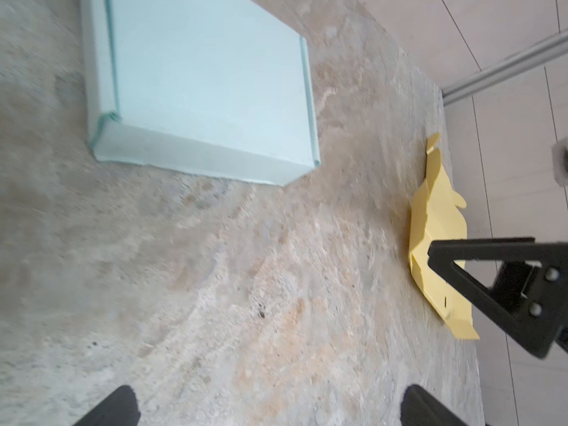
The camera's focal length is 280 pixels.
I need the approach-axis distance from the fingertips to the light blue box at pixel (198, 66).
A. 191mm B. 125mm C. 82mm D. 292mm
B. 125mm
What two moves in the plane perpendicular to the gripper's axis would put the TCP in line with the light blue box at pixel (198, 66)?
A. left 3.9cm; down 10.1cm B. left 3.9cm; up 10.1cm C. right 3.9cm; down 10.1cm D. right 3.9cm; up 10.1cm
B. left 3.9cm; up 10.1cm
